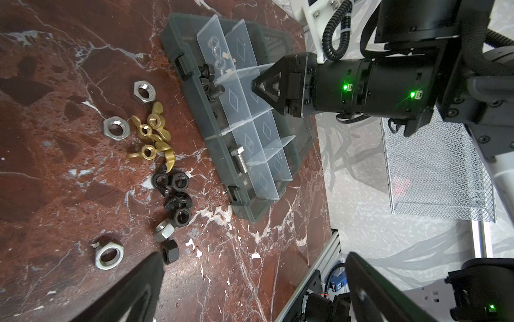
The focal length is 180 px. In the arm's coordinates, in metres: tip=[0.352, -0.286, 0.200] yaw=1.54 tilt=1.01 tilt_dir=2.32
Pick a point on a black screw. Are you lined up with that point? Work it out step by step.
Black screw: pixel (452, 113)
Spot straight below the gripper: (136, 226)
Error right in the picture ≈ 0.138 m
Error up in the picture ≈ 0.094 m
Picture right, in the arm's axes = (cos(yaw), sin(yaw)) = (cos(1.54), sin(1.54)) = (0.031, 1.000)
Picture up, in the arm's axes = (-sin(yaw), cos(yaw)) = (-1.000, 0.031)
Move = error right × picture right + error up × picture up = 0.138 × (0.031, 1.000) + 0.094 × (-1.000, 0.031) = (-0.090, 0.141) m
Goal = tip + move = (0.352, -0.286) + (-0.090, 0.141) = (0.262, -0.145) m
Length of the move = √((-0.090)² + 0.141²) = 0.167 m
Lined up (within 0.02 m)? 0.167 ≥ 0.02, so no
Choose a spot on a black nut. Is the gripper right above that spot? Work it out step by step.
Black nut: pixel (168, 246)
Spot straight below the gripper: (136, 226)
Error right in the picture ≈ 0.032 m
Error up in the picture ≈ -0.025 m
Picture right, in the arm's axes = (cos(yaw), sin(yaw)) = (cos(1.54), sin(1.54)) = (0.031, 1.000)
Picture up, in the arm's axes = (-sin(yaw), cos(yaw)) = (-1.000, 0.031)
Move = error right × picture right + error up × picture up = 0.032 × (0.031, 1.000) + (-0.025) × (-1.000, 0.031) = (0.026, 0.031) m
Goal = tip + move = (0.352, -0.286) + (0.026, 0.031) = (0.378, -0.255) m
Length of the move = √(0.026² + 0.031²) = 0.040 m
Lined up (within 0.02 m)? 0.040 ≥ 0.02, so no
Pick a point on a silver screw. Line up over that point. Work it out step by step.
Silver screw: pixel (236, 151)
Spot straight below the gripper: (136, 226)
Error right in the picture ≈ 0.133 m
Error up in the picture ≈ 0.102 m
Picture right, in the arm's axes = (cos(yaw), sin(yaw)) = (cos(1.54), sin(1.54)) = (0.031, 1.000)
Picture up, in the arm's axes = (-sin(yaw), cos(yaw)) = (-1.000, 0.031)
Move = error right × picture right + error up × picture up = 0.133 × (0.031, 1.000) + 0.102 × (-1.000, 0.031) = (-0.098, 0.136) m
Goal = tip + move = (0.352, -0.286) + (-0.098, 0.136) = (0.254, -0.150) m
Length of the move = √((-0.098)² + 0.136²) = 0.168 m
Already lined up (within 0.02 m)? 0.168 ≥ 0.02, so no
